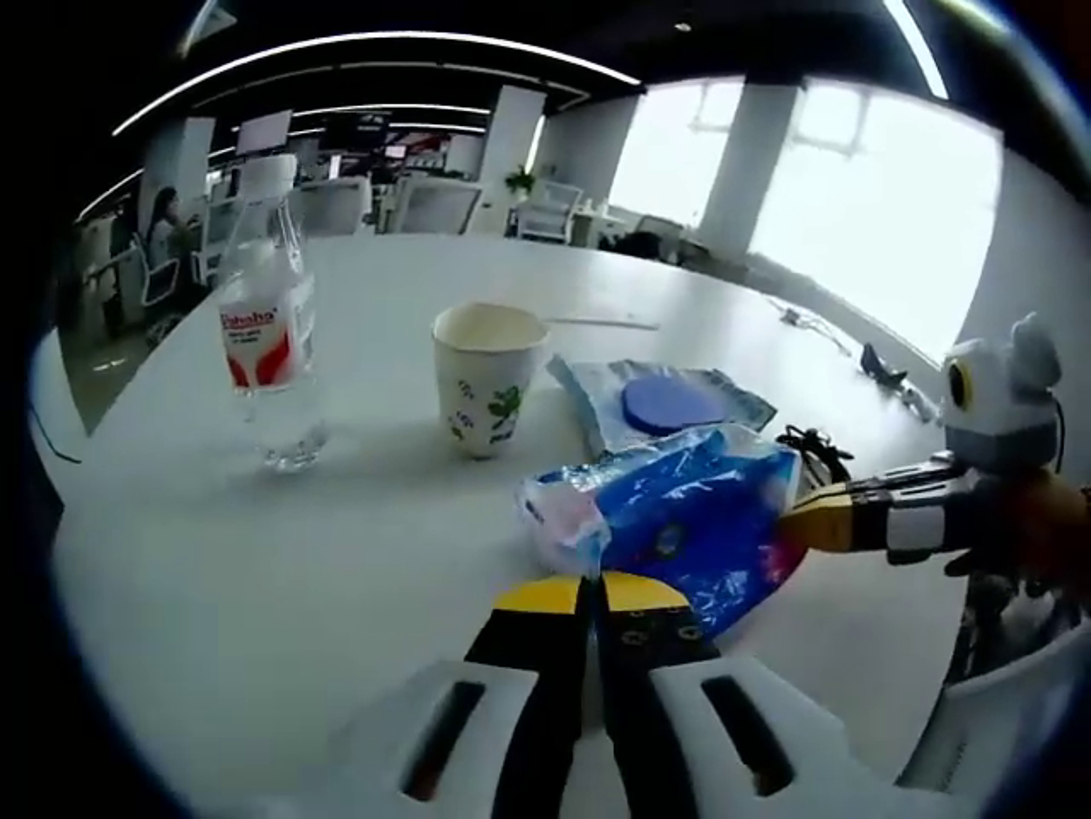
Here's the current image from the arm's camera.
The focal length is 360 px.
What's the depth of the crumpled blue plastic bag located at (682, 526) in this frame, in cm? 14.5cm
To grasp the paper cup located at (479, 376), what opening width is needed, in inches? 2.1in
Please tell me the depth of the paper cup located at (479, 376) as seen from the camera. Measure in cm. 18.2cm
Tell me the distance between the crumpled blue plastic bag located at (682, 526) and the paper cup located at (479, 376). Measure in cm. 12.3cm
